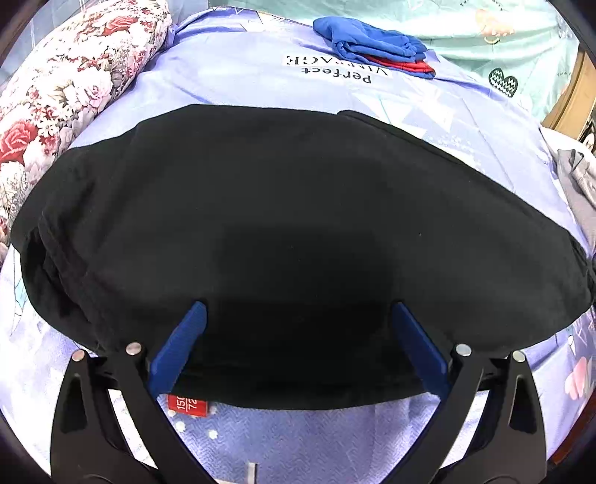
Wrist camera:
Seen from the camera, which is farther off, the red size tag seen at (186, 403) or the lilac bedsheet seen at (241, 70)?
The farther one is the lilac bedsheet.
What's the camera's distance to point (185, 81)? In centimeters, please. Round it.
The camera is 24 centimeters from point (185, 81).
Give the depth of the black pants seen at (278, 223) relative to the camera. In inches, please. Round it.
Depth: 5 inches.
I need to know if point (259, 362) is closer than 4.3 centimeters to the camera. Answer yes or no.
no
